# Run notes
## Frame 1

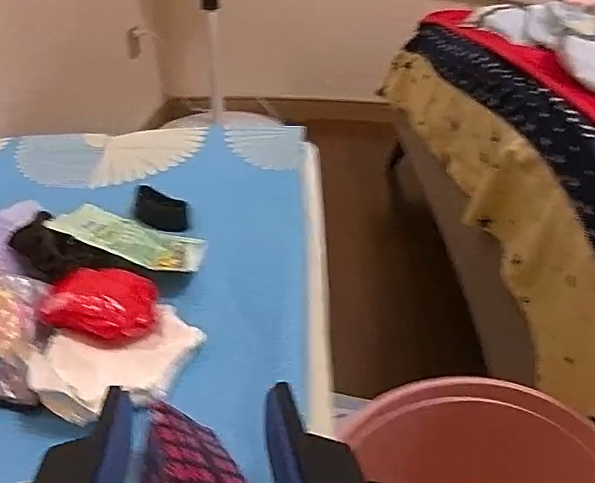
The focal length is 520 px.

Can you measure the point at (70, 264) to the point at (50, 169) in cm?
Somewhere around 29.2 cm.
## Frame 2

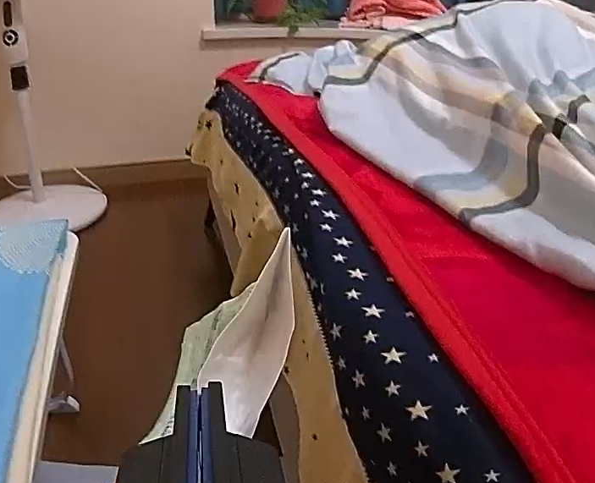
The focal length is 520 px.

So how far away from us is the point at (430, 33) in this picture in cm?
It's about 62.8 cm away.
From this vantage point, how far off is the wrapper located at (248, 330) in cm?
Its depth is about 14.8 cm.
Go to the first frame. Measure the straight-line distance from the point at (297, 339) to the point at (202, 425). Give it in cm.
That's roughly 8.8 cm.
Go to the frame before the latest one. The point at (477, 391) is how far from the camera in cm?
Roughly 37.0 cm from the viewpoint.
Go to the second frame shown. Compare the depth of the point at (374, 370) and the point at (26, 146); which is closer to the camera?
The point at (374, 370) is closer to the camera.
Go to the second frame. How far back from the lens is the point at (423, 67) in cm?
Estimated at 57.0 cm.
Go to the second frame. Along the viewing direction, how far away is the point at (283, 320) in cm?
15.3 cm from the camera.
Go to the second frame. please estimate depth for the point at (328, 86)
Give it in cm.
Roughly 59.6 cm from the viewpoint.
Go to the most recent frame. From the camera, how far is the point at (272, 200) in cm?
It's roughly 56.9 cm from the lens.
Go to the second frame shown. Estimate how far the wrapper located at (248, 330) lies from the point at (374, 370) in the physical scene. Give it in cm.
It's about 16.4 cm.
